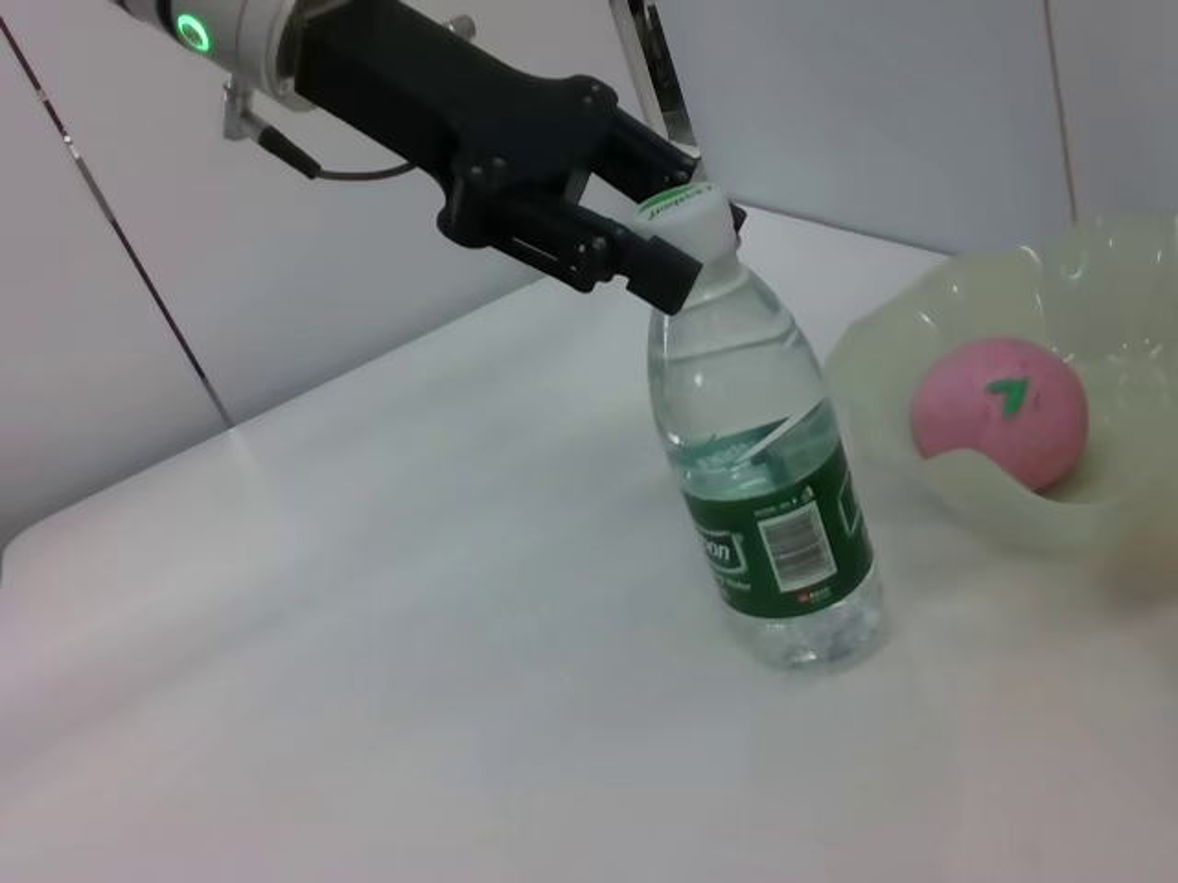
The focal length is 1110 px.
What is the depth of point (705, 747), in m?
0.404
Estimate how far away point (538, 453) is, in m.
0.648
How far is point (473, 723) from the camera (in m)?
0.457
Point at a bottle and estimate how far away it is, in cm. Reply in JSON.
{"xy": [746, 424], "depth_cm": 37.0}
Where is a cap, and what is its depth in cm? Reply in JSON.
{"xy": [689, 216], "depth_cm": 34.7}
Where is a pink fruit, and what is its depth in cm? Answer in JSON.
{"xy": [1000, 396], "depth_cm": 44.2}
